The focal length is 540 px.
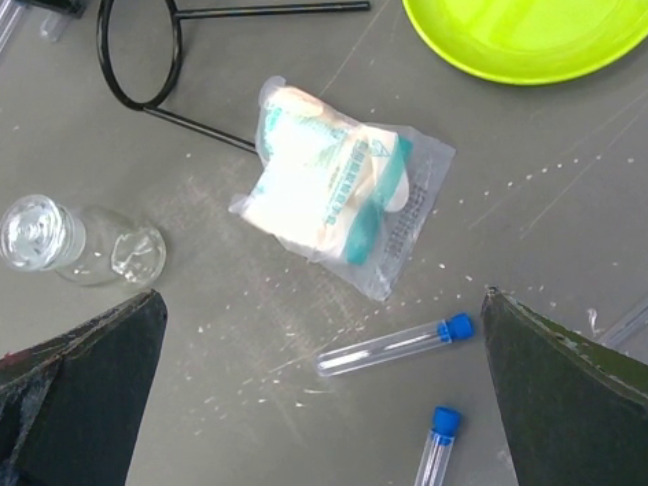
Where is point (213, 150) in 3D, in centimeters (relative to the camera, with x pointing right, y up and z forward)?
(-7.1, 6.0, 34.6)

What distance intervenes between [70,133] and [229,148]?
12.3cm

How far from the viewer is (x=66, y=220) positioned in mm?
264

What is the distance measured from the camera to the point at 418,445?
0.29m

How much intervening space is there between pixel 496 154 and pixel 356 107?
0.288ft

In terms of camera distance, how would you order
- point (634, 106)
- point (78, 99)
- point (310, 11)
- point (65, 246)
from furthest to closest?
1. point (78, 99)
2. point (310, 11)
3. point (634, 106)
4. point (65, 246)

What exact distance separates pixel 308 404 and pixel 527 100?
21.2 cm

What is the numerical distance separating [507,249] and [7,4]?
15.79 inches

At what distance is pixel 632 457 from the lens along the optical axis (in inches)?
3.01

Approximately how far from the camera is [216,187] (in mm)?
341

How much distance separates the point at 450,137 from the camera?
0.31 meters

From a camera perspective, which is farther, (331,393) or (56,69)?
(56,69)

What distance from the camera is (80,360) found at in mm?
101

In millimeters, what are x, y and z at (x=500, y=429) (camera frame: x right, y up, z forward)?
(92, -97, 278)

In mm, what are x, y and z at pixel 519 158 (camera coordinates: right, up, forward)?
(109, 47, 297)

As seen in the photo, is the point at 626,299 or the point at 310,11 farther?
the point at 310,11

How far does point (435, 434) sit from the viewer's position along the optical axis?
0.28 m

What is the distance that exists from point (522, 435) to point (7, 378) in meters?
0.10

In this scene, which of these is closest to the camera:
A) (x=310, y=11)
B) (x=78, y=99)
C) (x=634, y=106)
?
(x=634, y=106)

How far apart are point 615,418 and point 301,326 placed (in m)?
0.24

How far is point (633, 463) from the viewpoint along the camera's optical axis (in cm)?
7.6

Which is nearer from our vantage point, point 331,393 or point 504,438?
point 504,438

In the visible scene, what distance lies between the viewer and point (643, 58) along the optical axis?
288 mm
